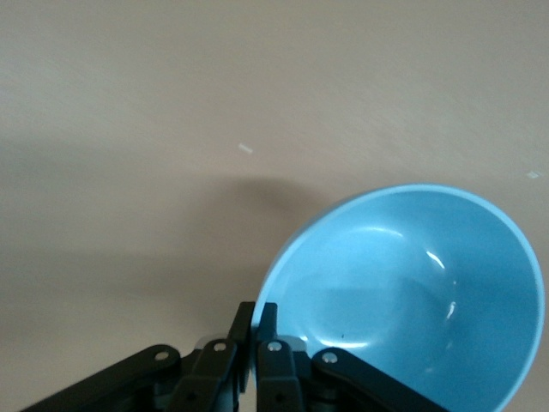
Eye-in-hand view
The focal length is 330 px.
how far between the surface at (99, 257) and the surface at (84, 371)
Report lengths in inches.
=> 3.5in.
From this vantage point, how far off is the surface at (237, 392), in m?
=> 0.118m.
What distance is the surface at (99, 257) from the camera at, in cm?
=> 22.9cm.
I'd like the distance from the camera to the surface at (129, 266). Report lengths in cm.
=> 23.4cm.
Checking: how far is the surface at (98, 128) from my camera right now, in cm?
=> 21.5cm.
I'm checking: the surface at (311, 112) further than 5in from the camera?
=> Yes.
